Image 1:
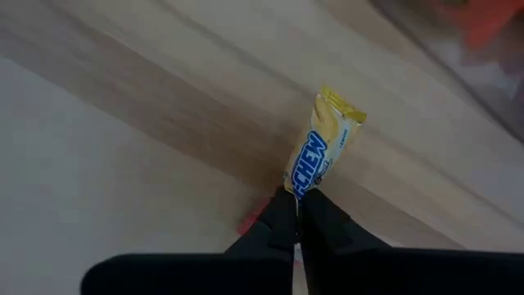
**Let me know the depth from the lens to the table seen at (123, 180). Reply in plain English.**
Roughly 0.114 m from the viewpoint.

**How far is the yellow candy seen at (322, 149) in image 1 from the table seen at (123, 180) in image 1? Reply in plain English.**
Roughly 0.084 m in a straight line.

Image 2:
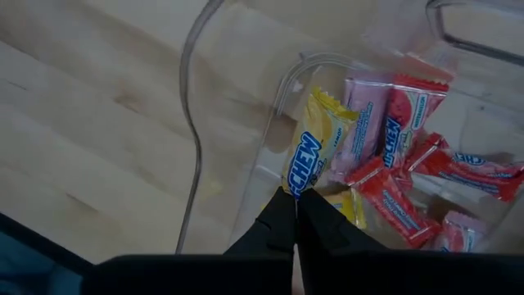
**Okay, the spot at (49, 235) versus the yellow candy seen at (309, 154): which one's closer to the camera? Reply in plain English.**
The yellow candy seen at (309, 154) is nearer the lens.

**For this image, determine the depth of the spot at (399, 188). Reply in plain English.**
Somewhere near 0.144 m.

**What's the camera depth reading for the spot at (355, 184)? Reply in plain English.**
It's roughly 0.152 m from the lens.

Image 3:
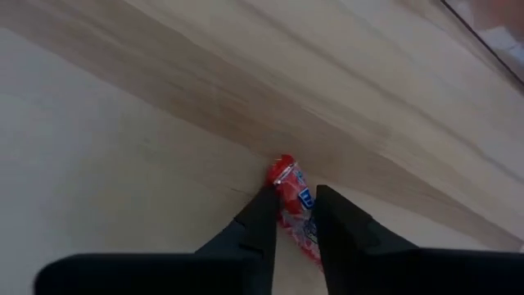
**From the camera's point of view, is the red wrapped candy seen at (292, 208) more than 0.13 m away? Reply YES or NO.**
NO

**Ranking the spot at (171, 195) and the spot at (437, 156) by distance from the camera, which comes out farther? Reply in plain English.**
The spot at (437, 156).

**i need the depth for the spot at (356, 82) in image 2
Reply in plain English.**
That's 0.144 m.

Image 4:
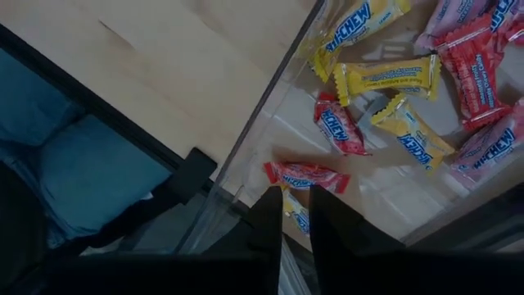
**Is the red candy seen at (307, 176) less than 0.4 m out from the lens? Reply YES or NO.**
YES

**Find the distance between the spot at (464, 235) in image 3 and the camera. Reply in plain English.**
Around 0.135 m.

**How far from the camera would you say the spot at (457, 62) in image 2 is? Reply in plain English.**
That's 0.136 m.

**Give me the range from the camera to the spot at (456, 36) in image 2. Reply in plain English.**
I'd say 0.133 m.

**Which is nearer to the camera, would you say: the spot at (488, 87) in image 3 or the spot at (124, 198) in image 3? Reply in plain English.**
That's the spot at (124, 198) in image 3.

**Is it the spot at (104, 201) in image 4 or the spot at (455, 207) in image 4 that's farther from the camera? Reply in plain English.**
Looks like the spot at (104, 201) in image 4.

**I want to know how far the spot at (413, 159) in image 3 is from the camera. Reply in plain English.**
About 0.124 m.

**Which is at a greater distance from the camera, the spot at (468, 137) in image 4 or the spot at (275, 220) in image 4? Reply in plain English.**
The spot at (468, 137) in image 4 is the farther one.

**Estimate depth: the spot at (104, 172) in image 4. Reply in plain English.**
The depth is 0.532 m.

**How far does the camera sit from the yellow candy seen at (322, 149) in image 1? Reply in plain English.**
It's roughly 0.095 m from the lens.

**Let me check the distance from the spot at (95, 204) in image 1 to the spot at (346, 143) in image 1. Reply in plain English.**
That's roughly 0.106 m.

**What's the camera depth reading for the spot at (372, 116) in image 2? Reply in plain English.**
Close to 0.142 m.

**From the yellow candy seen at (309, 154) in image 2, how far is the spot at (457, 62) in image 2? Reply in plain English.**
Estimated: 0.104 m.

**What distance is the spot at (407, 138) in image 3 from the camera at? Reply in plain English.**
Roughly 0.122 m from the viewpoint.

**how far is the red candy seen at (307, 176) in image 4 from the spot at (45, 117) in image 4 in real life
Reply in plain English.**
Best guess: 0.574 m.

